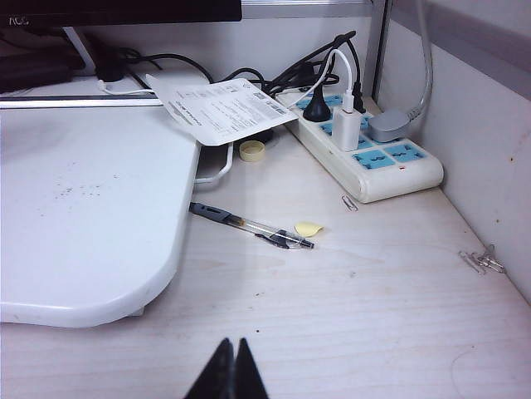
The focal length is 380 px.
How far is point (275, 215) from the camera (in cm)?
38.0
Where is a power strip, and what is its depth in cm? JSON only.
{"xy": [365, 145], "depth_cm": 43.4}
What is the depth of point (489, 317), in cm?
28.2
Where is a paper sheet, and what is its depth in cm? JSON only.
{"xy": [220, 108], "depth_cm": 43.8}
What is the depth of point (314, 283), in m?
0.307
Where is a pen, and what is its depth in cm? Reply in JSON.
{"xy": [249, 227], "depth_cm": 36.3}
